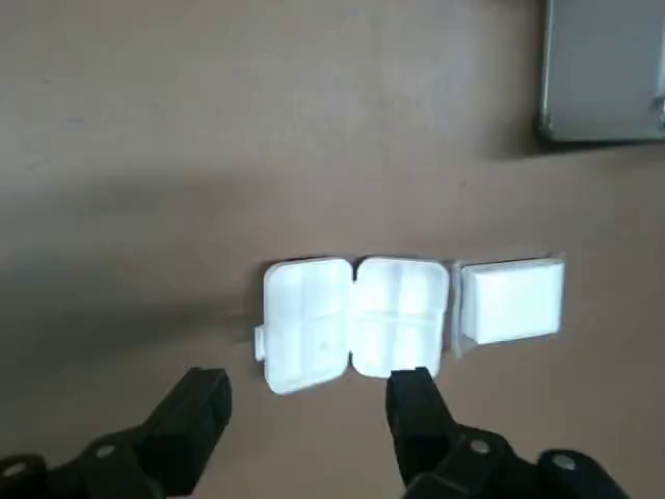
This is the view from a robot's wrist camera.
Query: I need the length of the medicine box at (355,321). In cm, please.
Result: About 16 centimeters.
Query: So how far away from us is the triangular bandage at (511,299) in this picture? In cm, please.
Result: About 36 centimeters.
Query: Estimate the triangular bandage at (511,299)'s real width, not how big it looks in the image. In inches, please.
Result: About 4 inches.
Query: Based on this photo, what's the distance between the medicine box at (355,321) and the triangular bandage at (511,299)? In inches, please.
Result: About 6 inches.
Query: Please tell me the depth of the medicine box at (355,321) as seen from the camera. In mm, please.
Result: About 347 millimeters.
